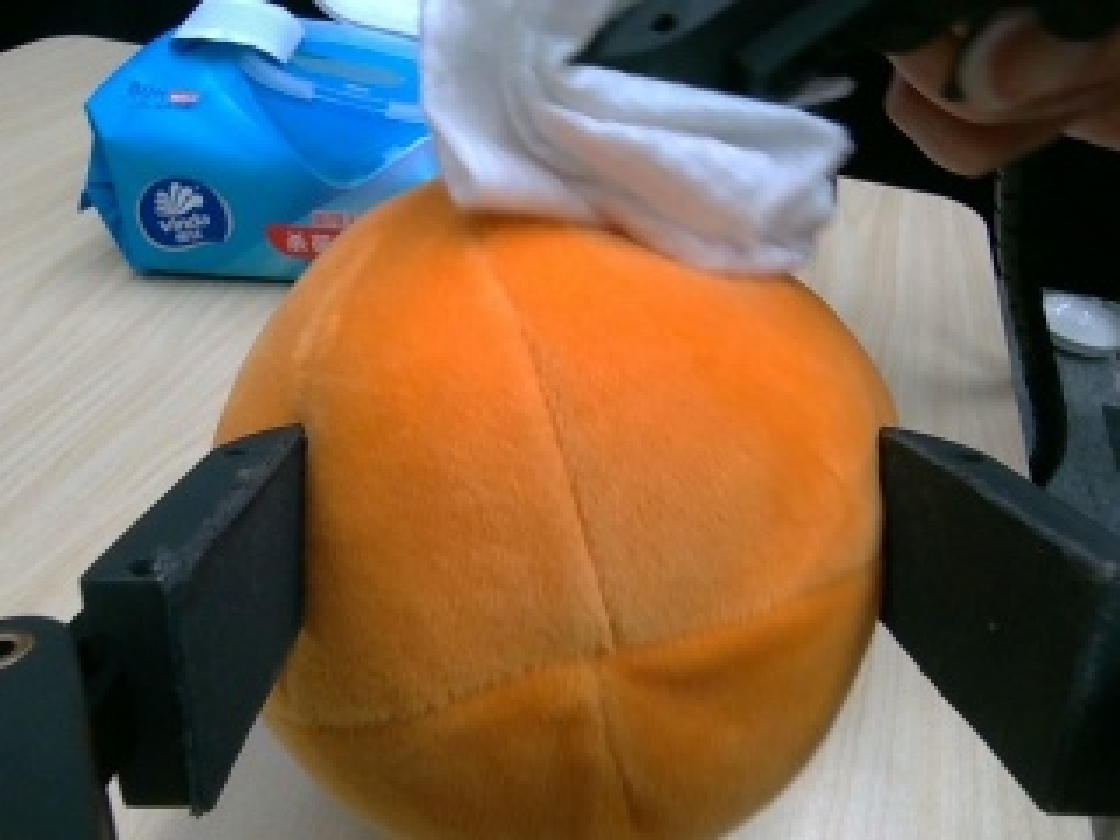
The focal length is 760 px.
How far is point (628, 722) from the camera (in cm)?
7.5
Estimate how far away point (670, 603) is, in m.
0.075
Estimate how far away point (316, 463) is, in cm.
8.5
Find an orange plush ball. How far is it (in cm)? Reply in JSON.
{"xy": [568, 526], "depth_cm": 7.5}
